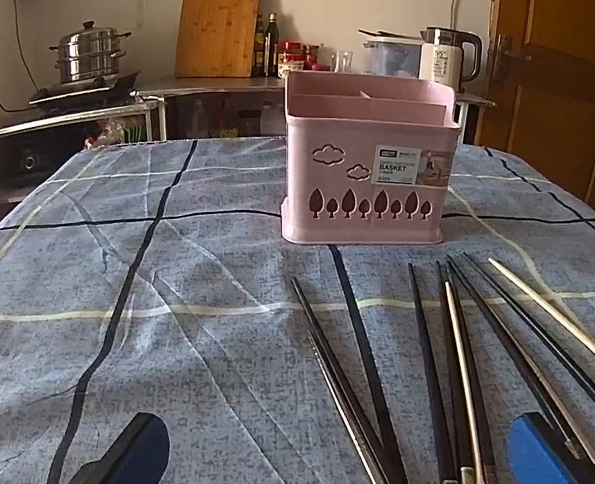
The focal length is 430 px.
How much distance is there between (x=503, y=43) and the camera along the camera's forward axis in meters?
1.317

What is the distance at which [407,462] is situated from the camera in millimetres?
175

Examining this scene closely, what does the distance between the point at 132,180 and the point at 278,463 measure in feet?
1.433

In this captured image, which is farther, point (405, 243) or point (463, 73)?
point (463, 73)

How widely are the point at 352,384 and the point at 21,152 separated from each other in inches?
64.05

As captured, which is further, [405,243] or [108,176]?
[108,176]

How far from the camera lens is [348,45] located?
1.637m

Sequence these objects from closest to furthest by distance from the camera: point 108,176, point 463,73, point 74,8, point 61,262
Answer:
point 61,262
point 108,176
point 463,73
point 74,8

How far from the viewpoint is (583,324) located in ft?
0.864

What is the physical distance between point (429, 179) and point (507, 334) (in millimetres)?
154

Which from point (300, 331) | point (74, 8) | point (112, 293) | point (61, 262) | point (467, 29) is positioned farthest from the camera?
point (467, 29)

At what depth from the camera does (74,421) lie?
0.612 ft

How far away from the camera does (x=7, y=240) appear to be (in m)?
0.373

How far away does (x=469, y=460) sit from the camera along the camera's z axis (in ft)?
0.557

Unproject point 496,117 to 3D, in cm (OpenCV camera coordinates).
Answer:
(74.5, -49.8, 145.4)

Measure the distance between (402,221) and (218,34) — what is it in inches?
57.91

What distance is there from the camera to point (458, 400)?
0.677 feet

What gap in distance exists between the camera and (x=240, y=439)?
0.186 metres

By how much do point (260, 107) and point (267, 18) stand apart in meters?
0.388

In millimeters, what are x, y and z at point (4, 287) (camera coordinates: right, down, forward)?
(-253, 29, 300)

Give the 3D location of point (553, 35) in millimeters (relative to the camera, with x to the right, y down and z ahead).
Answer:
(952, -844, 1290)

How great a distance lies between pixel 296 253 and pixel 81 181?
0.362 meters
